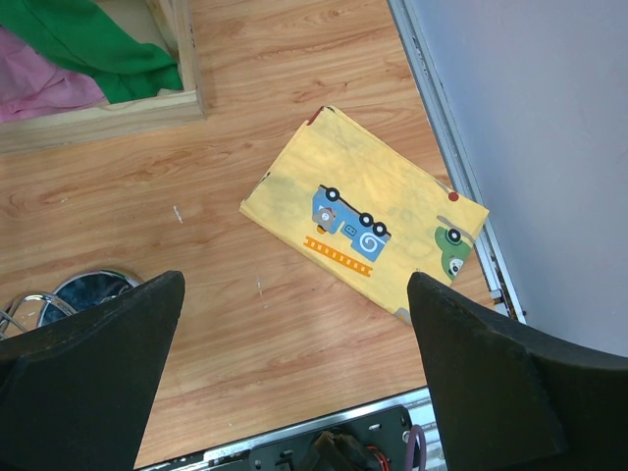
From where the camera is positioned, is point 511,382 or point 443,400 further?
point 443,400

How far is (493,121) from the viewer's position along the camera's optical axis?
1.655 ft

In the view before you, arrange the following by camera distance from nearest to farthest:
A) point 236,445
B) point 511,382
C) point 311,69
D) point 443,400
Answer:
point 511,382 → point 443,400 → point 236,445 → point 311,69

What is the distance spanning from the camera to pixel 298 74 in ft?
1.844

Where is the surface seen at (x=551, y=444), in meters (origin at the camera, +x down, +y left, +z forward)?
(0.036, -0.042, 0.065)

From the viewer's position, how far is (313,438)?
455 mm

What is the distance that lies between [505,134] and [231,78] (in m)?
0.387

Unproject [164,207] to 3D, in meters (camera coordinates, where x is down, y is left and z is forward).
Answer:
(-0.034, 0.198, 0.514)

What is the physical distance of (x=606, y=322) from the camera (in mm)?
401

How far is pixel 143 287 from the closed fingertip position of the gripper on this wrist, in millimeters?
54

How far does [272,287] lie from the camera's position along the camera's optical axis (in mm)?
496

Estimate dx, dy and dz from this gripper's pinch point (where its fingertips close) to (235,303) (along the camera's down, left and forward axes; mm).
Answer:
(71, 90, 342)

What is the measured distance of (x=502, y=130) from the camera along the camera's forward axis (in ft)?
1.604

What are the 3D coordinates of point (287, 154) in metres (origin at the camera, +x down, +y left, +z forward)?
(-0.108, 0.032, 0.528)

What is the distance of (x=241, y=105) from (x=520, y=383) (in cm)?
54.0

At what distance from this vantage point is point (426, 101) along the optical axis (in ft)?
1.855

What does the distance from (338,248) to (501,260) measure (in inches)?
9.36

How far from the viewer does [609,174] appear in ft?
1.161

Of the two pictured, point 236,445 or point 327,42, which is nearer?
point 236,445

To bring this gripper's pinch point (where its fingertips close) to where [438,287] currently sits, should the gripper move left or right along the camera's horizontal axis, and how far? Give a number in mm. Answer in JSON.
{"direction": "right", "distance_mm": 48}

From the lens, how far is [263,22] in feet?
1.898

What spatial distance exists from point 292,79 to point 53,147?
35.0 centimetres

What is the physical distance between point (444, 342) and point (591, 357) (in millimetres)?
45

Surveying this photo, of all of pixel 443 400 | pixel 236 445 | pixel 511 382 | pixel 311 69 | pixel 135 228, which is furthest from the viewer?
pixel 311 69

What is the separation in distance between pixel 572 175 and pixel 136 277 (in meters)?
0.521

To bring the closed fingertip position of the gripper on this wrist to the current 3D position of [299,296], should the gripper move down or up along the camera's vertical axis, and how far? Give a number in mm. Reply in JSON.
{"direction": "down", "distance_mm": 63}
